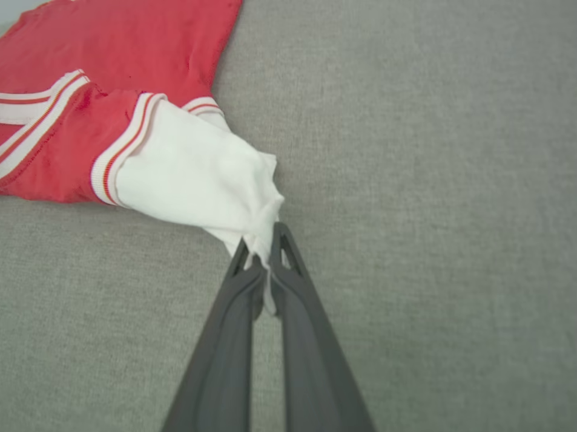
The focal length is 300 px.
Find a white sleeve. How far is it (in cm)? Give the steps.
Pixel: (195, 177)
Opposite edges: (188, 224), (231, 133)
Size in pixels = sqrt((231 - 188)**2 + (224 - 133)**2) = 101 px
Actual size ~ 5.0 cm
Distance from the camera = focal length * actual size / size in pixels = 300 * 5.0 / 101 = 14.9 cm
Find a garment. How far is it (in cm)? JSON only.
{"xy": [66, 144], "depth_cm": 18.3}
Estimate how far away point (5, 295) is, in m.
0.183
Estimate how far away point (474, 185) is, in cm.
15.1
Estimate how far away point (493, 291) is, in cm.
13.1
